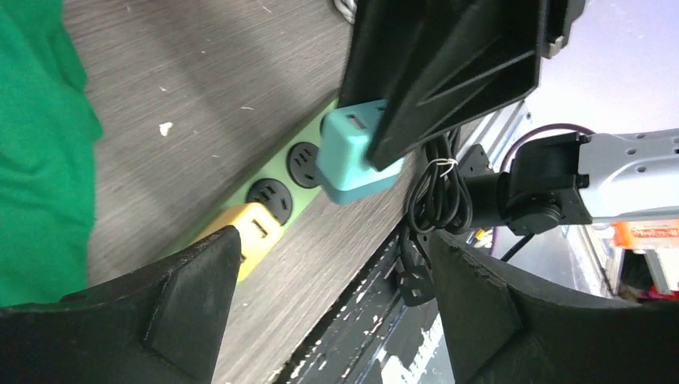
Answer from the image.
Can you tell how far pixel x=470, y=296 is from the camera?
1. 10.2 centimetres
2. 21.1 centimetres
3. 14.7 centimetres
1
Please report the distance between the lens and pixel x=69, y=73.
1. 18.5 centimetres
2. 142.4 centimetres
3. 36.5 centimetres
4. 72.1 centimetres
1
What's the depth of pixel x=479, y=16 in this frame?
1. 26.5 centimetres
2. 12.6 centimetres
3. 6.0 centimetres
2
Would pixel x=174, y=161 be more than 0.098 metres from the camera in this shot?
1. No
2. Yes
2
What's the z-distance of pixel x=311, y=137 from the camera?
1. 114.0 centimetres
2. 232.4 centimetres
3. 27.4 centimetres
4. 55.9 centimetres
3
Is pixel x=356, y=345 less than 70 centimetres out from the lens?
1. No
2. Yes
2
